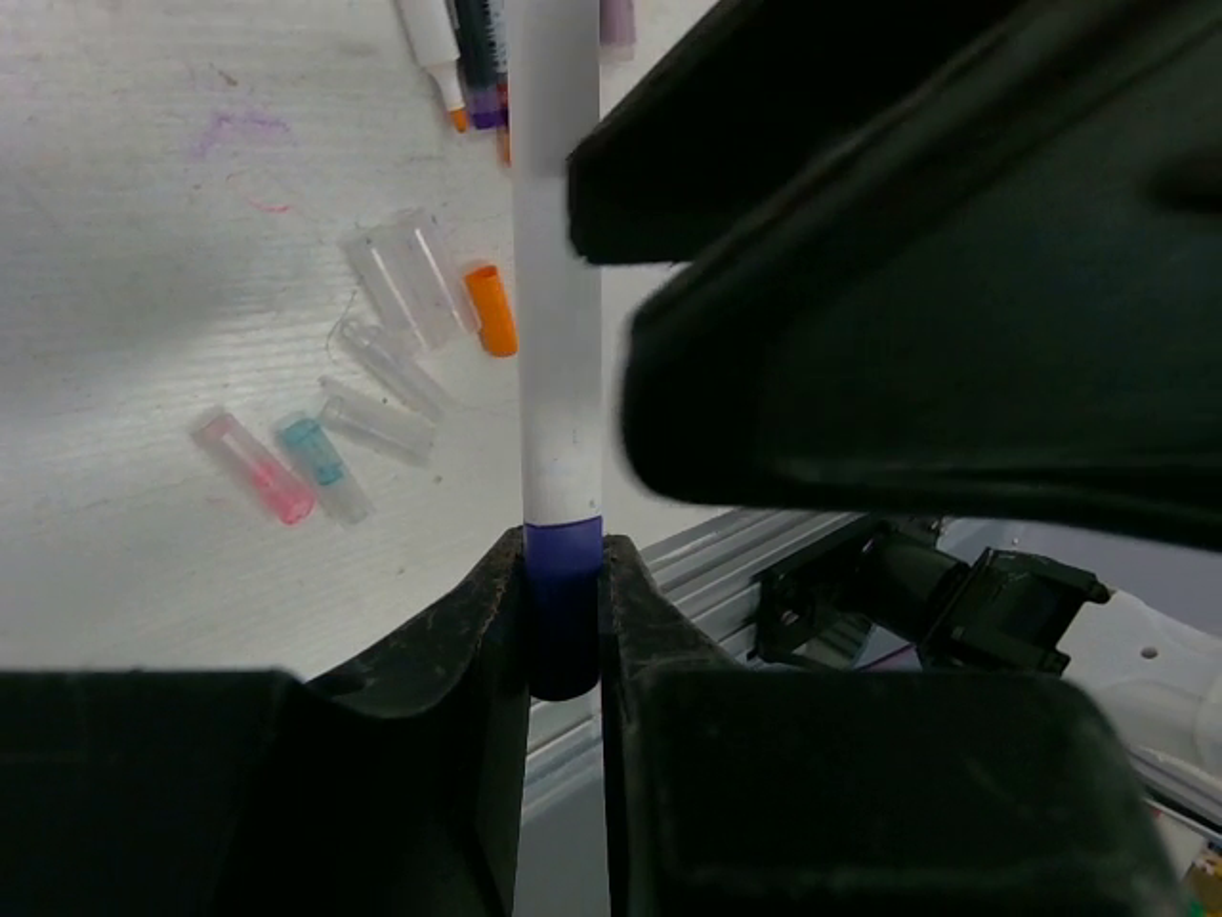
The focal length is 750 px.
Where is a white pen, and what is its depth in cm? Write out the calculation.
Position in the image: (558, 287)
Endpoints: (520, 350), (603, 349)
Size in pixels = sqrt((603 - 520)^2 + (350 - 349)^2) = 83 px
Physical size ≈ 1.2 cm
Distance from the camera = focal length * physical size / size in pixels = 750 * 1.2 / 83 = 10.8 cm
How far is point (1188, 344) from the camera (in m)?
0.046
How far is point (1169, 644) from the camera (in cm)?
36.5
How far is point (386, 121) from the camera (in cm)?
22.2
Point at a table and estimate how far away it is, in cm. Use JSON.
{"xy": [134, 230], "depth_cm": 19.2}
